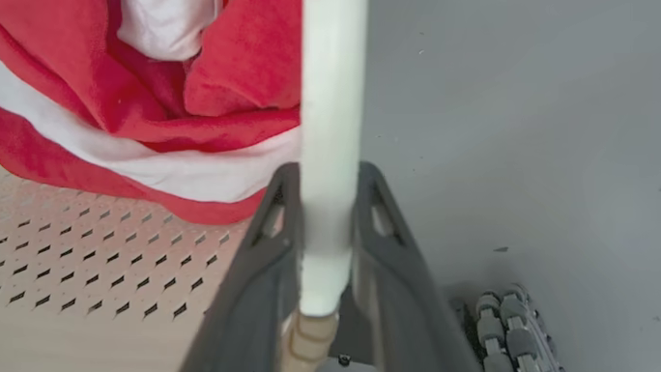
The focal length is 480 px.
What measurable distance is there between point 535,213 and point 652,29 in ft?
0.60

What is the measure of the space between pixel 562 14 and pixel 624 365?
36.0cm

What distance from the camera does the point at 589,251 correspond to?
1.496 feet

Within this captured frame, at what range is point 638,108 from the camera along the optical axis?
1.294ft

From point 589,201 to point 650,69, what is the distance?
0.406ft

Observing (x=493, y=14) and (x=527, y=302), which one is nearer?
(x=493, y=14)

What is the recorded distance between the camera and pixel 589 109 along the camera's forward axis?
404mm

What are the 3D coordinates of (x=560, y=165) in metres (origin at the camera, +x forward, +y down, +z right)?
(0.429, -0.019, 0.205)

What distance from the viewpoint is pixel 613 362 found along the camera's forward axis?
50.0 cm

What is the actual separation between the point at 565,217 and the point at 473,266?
100mm

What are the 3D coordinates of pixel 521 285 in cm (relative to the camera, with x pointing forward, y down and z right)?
(48.8, 9.9, 19.0)

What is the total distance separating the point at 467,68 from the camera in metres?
0.42

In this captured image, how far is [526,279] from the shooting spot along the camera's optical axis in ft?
1.59

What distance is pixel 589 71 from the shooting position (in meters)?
0.39

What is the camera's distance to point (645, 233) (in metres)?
0.43

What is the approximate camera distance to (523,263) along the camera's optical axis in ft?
1.56

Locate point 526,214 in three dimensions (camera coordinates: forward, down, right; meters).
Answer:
(0.456, 0.027, 0.183)

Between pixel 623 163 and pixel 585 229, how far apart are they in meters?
0.07

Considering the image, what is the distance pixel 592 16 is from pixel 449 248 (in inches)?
9.68
